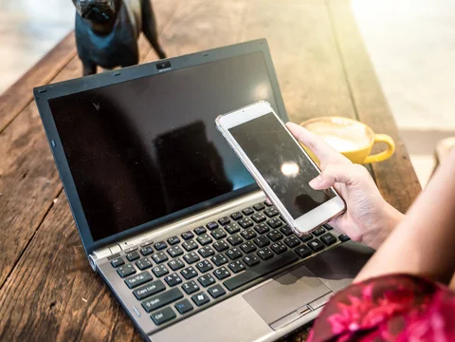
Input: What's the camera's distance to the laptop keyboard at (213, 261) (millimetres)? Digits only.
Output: 843
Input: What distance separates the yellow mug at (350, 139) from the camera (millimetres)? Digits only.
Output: 1036
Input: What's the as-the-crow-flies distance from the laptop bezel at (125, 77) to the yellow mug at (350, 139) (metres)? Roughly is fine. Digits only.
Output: 0.32
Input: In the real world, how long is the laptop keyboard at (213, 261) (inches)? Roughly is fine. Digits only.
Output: 9
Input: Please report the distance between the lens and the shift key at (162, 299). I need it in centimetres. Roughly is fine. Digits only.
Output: 79
